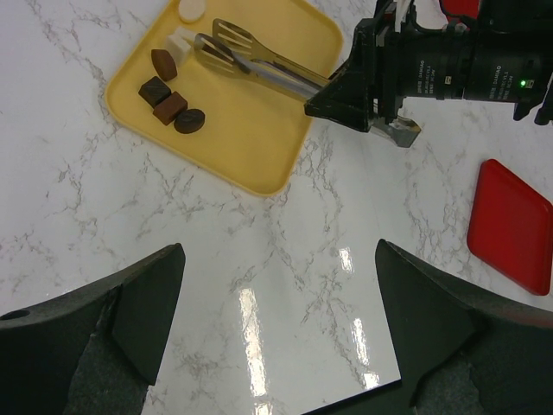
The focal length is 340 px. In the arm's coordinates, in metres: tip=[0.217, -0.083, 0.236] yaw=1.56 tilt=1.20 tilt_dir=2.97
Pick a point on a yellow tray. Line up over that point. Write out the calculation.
Yellow tray: pixel (248, 143)
Going straight down, the gripper lands at: (196, 285)
Error right in the image ≈ 0.050 m
Error up in the image ≈ 0.169 m
Image right, in the arm's axes = (cos(yaw), sin(yaw)) = (cos(1.56), sin(1.56)) = (0.011, 1.000)
Image up, in the arm's axes = (-sin(yaw), cos(yaw)) = (-1.000, 0.011)
Move = error right × image right + error up × image up = 0.050 × (0.011, 1.000) + 0.169 × (-1.000, 0.011) = (-0.168, 0.052) m
Goal = tip + move = (0.217, -0.083) + (-0.168, 0.052) = (0.049, -0.031) m
Length of the move = √((-0.168)² + 0.052²) = 0.176 m
Lined up already (within 0.02 m)? 0.176 ≥ 0.02, so no
